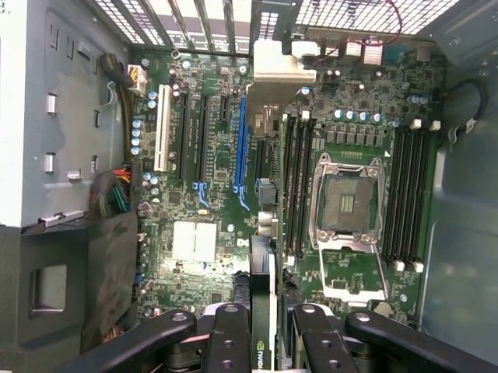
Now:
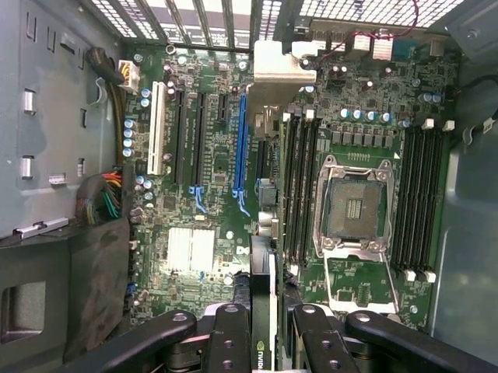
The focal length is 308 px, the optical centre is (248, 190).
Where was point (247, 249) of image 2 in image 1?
[246, 241]
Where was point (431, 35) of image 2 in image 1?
[418, 41]
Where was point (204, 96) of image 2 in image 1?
[207, 98]
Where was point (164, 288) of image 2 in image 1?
[169, 278]
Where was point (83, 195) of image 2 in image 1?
[97, 189]
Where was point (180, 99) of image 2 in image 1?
[184, 100]
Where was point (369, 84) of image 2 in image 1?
[361, 87]
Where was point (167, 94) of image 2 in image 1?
[172, 96]
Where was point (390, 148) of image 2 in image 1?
[381, 146]
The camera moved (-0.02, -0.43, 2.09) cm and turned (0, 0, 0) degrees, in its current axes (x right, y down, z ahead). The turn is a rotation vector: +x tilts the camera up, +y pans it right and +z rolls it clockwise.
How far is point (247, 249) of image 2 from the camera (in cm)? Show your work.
Same point in image 1: (246, 241)
Lens distortion: small
With the camera's turn undone = (246, 241) rotated by (0, 0, 0) degrees = (246, 241)
Parallax in y = 241 - 249 = -8 px, too small to triangulate
Depth by eye ~ 30.6 cm
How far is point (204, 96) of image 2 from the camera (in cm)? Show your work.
Same point in image 1: (207, 98)
Lens distortion: small
With the camera's turn undone = (207, 98) rotated by (0, 0, 0) degrees = (207, 98)
Parallax in x = 207 - 204 = 3 px, too small to triangulate
Depth by eye ~ 28.8 cm
